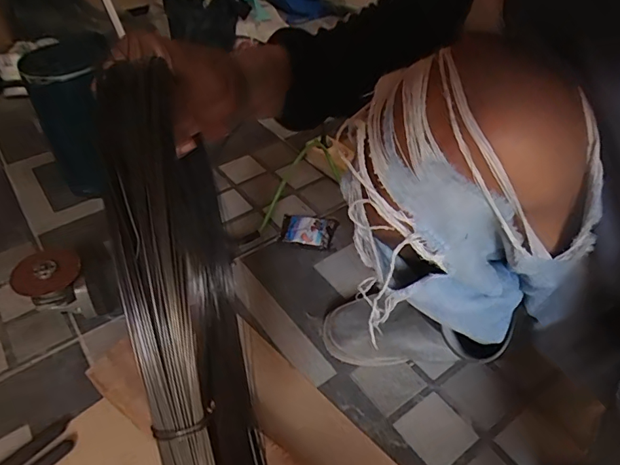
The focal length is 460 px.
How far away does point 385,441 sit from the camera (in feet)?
1.75

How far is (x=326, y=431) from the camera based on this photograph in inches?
20.75

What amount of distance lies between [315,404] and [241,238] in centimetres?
28.2

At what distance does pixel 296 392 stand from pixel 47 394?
0.31 meters

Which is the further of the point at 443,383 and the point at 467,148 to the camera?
the point at 443,383

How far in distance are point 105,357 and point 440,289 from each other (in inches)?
17.48

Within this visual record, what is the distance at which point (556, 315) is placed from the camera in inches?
13.50

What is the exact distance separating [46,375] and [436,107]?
1.988 ft

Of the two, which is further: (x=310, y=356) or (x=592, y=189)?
(x=310, y=356)

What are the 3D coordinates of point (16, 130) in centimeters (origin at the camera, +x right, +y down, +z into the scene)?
(-65.0, -22.6, 101.7)

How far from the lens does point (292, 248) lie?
2.420 feet

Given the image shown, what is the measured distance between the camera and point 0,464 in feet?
1.70

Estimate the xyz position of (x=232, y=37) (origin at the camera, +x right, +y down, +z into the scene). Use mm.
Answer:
(-216, -540, 1274)

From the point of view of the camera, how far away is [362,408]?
559 millimetres

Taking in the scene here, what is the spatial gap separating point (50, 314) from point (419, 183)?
0.61 metres

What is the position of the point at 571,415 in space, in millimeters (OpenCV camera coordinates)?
(301, 211, 530)

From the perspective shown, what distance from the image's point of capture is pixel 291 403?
55.5 cm

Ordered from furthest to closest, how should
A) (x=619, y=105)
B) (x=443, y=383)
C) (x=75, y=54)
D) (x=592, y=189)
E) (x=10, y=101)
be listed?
(x=10, y=101)
(x=75, y=54)
(x=443, y=383)
(x=592, y=189)
(x=619, y=105)

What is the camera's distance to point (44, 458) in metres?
0.52

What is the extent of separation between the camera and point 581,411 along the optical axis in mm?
528

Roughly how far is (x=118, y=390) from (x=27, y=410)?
0.446ft

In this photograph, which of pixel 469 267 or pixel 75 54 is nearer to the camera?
pixel 469 267

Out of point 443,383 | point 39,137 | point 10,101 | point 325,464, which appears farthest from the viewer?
point 10,101
